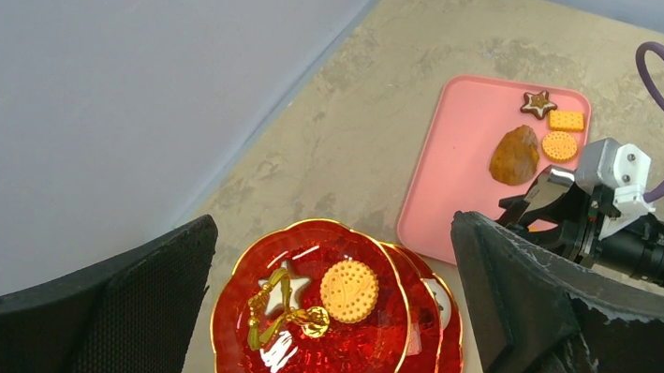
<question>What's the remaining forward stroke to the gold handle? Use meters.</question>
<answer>0.034</answer>
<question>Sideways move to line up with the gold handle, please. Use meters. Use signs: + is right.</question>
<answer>-0.032</answer>
